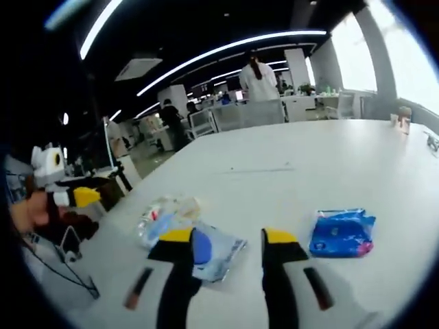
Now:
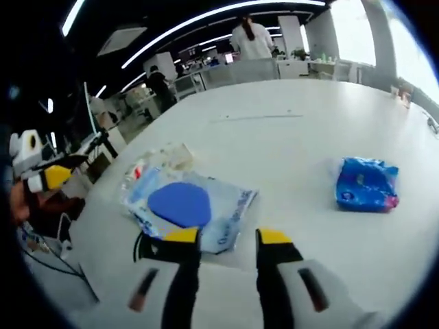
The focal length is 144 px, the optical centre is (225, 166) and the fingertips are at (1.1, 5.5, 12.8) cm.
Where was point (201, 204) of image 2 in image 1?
[204, 246]
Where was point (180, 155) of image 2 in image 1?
[189, 205]
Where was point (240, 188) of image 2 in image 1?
[235, 237]
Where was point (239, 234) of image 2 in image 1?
[228, 270]
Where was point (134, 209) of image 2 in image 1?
[150, 244]
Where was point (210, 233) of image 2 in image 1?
[209, 268]
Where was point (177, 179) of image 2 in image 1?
[186, 225]
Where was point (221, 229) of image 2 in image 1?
[217, 266]
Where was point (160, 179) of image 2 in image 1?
[173, 224]
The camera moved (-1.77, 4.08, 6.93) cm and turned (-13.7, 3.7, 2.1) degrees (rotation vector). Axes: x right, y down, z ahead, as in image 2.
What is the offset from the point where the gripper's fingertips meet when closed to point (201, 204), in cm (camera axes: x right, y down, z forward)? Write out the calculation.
In image 1: (204, 246)
Lens distortion: too large to triangulate
Depth by eye ≈ 19.3 cm
Right of the camera ≈ -3.4 cm
Down from the camera ≈ 5.3 cm
From the fingertips = (right, down, depth) - fingertips = (-3.4, 5.3, 19.3) - (1.1, 5.5, 12.8) = (-4.5, -0.2, 6.5) cm
Between the fingers? no
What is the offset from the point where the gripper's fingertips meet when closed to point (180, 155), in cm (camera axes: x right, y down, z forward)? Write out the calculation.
In image 1: (189, 205)
Lens distortion: too large to triangulate
Depth by eye ≈ 27.9 cm
Right of the camera ≈ -9.2 cm
Down from the camera ≈ -2.3 cm
From the fingertips = (right, down, depth) - fingertips = (-9.2, -2.3, 27.9) - (1.1, 5.5, 12.8) = (-10.3, -7.8, 15.1) cm
Between the fingers? no
